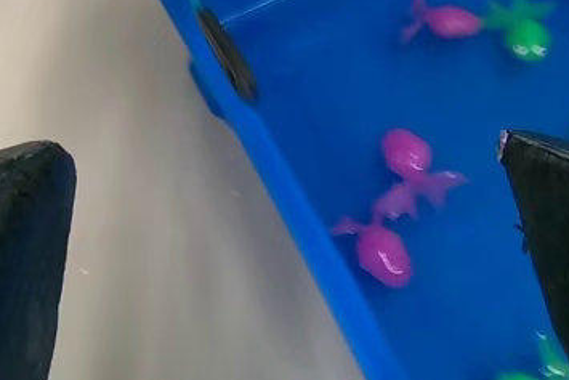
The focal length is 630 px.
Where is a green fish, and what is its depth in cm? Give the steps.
Pixel: (524, 37)
Opposite edges: (484, 17), (550, 35)
Apparent size = sqrt((550 - 484)^2 + (35 - 17)^2) = 68 px
Real size ≈ 3.1 cm
Distance = focal length * real size / apparent size = 630 * 3.1 / 68 = 28.7 cm
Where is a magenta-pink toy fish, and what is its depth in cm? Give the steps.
Pixel: (451, 21)
Opposite edges: (410, 15), (479, 32)
Apparent size = sqrt((479 - 410)^2 + (32 - 15)^2) = 71 px
Real size ≈ 3.3 cm
Distance = focal length * real size / apparent size = 630 * 3.3 / 71 = 29.3 cm
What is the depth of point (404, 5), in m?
0.313
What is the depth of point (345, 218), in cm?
25.7
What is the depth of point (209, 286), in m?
0.267
